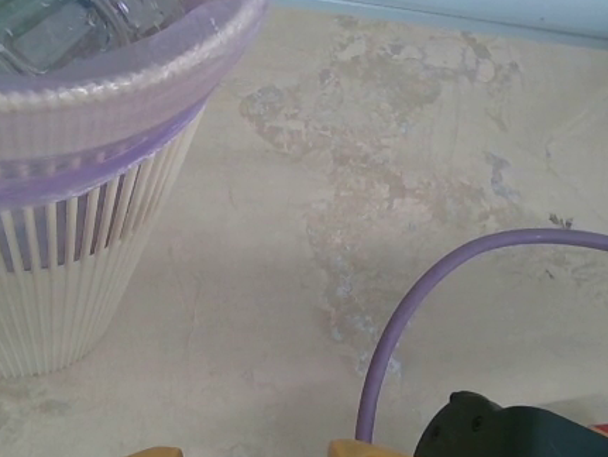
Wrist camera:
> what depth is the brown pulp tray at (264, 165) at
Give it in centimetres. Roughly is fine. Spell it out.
not found
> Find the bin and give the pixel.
(14, 285)
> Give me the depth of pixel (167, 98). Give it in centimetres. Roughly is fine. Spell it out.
thirteen centimetres
